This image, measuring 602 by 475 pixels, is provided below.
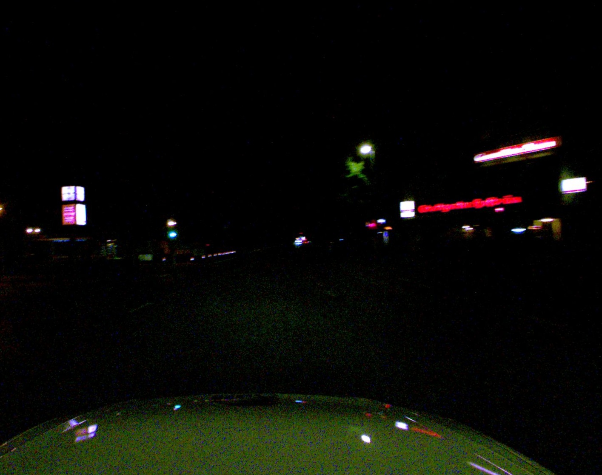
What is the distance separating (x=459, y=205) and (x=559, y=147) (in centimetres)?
684

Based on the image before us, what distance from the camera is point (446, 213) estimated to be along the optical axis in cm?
3241

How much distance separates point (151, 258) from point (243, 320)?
35.2 meters

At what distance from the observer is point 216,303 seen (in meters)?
10.5

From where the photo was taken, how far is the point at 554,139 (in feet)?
88.9

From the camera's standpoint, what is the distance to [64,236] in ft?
141

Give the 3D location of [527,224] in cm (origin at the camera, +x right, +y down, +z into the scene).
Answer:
(1525, -87, 3084)

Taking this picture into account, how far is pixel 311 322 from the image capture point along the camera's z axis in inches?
318

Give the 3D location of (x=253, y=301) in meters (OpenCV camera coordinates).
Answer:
(-1.25, 1.69, 10.90)

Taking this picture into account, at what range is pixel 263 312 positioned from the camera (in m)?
9.04

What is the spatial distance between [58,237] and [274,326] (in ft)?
145

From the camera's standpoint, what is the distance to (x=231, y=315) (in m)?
8.70

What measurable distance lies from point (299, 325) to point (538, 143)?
25.7 meters

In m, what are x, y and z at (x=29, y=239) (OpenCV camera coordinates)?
(-29.65, 0.20, 41.61)

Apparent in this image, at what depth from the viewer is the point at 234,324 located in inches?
305

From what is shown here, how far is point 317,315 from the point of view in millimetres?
8980

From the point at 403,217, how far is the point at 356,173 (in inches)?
450
